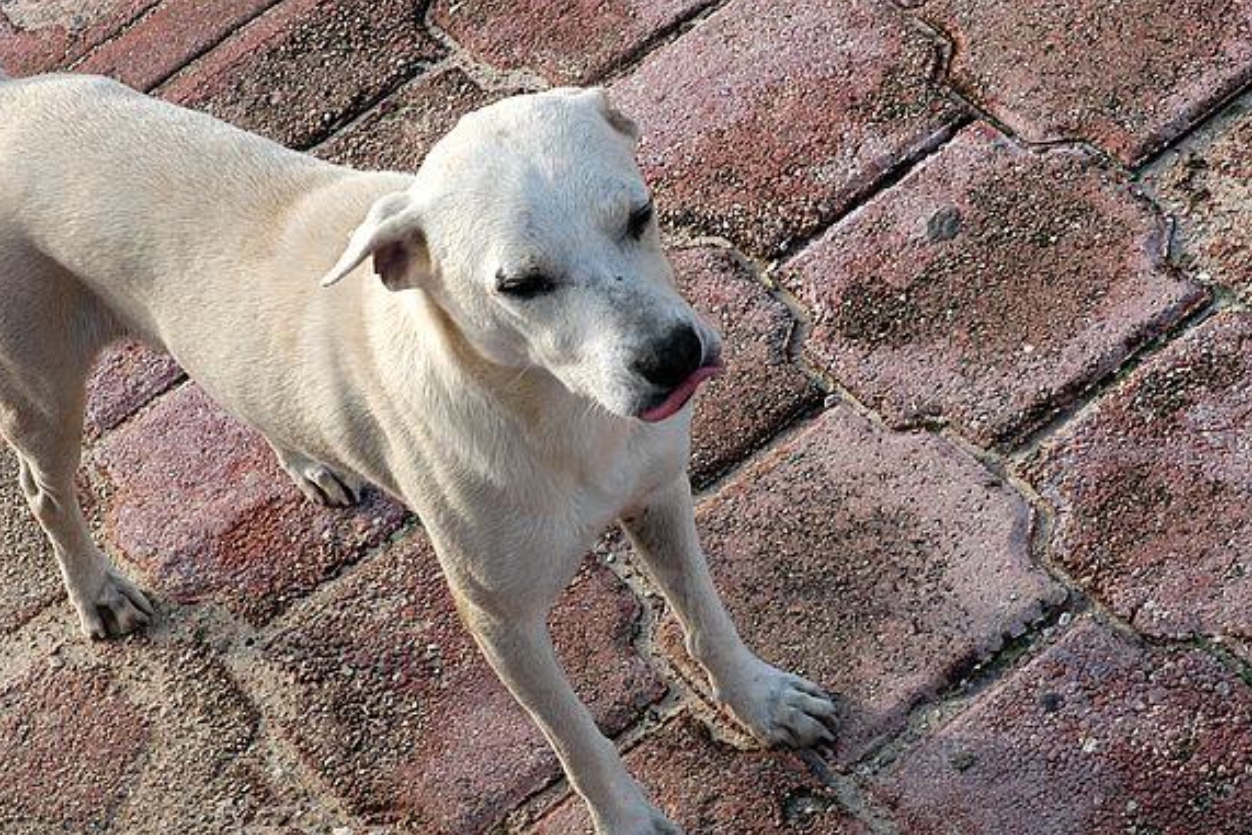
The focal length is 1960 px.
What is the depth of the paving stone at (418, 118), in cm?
399.6
